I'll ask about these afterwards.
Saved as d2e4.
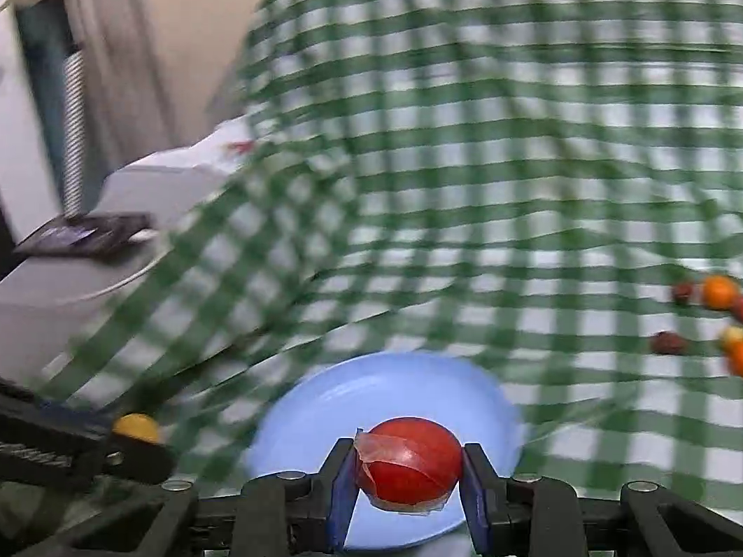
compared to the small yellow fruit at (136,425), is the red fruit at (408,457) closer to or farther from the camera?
closer
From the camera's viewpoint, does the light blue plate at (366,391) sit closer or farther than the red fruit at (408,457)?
farther
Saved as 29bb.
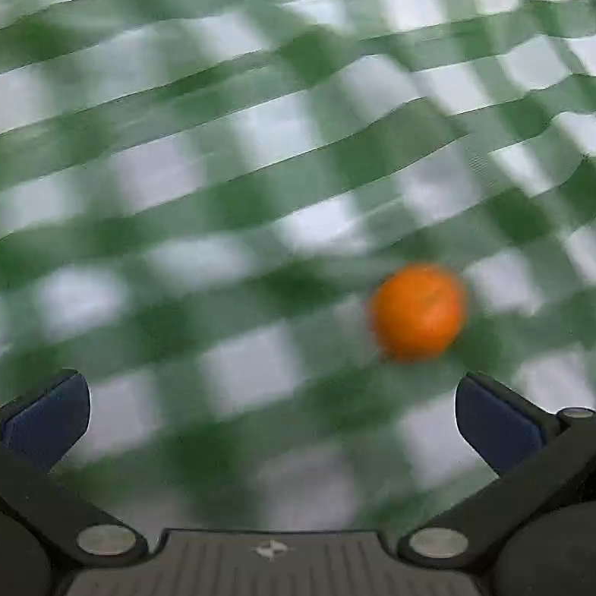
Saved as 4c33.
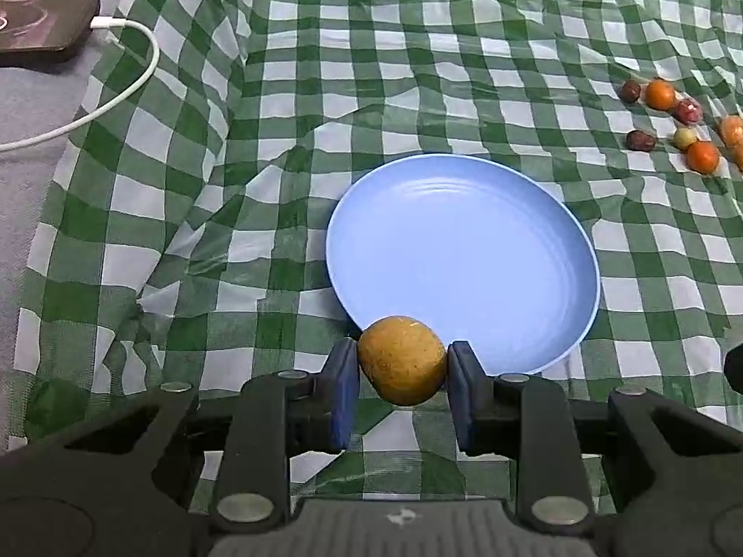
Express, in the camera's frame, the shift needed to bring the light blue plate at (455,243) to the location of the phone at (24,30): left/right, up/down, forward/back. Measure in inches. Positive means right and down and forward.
[-10.7, -5.3, -6.0]
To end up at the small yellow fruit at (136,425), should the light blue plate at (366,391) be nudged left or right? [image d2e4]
left
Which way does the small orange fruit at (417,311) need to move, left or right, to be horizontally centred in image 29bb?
left
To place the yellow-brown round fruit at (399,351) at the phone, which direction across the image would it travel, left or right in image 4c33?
left
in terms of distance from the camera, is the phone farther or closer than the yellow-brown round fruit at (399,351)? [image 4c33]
farther
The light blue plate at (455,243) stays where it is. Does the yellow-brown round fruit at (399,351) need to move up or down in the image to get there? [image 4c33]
up
